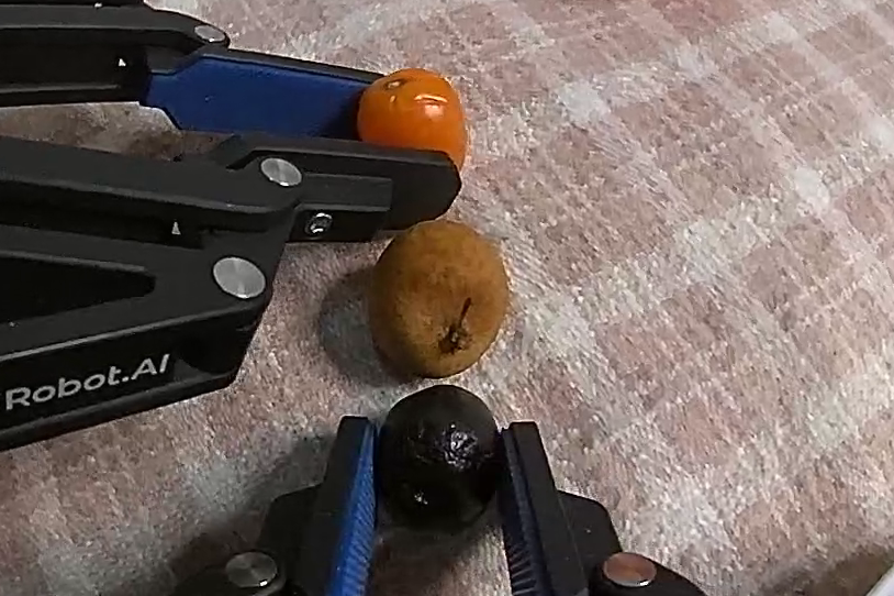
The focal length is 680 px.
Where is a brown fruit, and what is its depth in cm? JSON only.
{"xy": [439, 287], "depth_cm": 12.2}
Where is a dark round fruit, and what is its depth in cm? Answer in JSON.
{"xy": [439, 437], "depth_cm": 11.3}
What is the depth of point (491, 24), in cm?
17.7
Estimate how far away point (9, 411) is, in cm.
6.4
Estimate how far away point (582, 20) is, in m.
0.180
